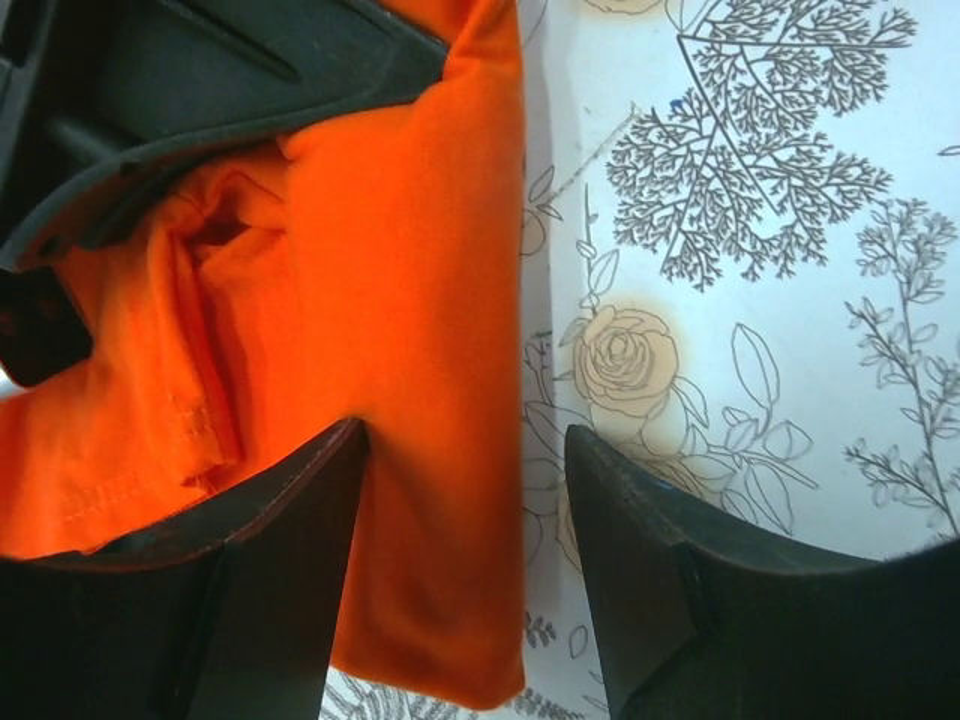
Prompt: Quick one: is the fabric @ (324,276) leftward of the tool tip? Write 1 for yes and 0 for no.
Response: 1

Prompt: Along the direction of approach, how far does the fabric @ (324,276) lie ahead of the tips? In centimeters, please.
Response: 3.1

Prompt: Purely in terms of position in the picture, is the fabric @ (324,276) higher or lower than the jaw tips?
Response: higher

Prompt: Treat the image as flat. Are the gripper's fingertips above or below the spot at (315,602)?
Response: above

